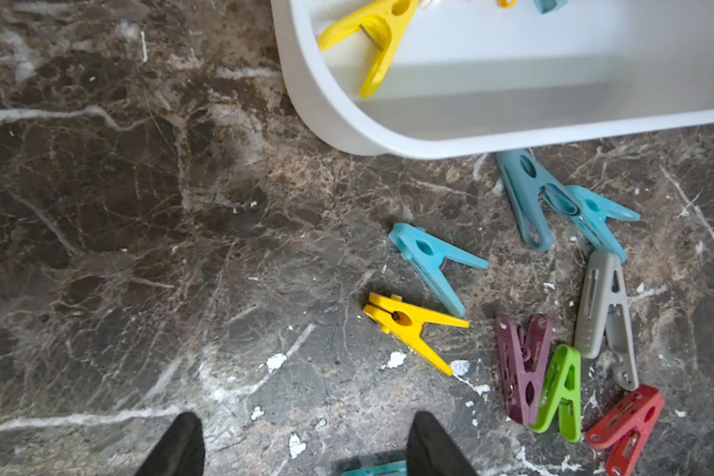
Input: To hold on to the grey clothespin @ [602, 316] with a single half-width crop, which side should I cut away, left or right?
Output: left
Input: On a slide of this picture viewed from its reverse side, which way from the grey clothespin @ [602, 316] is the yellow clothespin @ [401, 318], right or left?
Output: right
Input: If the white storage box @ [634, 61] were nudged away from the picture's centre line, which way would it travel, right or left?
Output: right
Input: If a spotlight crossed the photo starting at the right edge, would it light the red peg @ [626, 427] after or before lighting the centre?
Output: before
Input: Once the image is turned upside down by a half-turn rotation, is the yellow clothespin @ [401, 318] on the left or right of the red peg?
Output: right
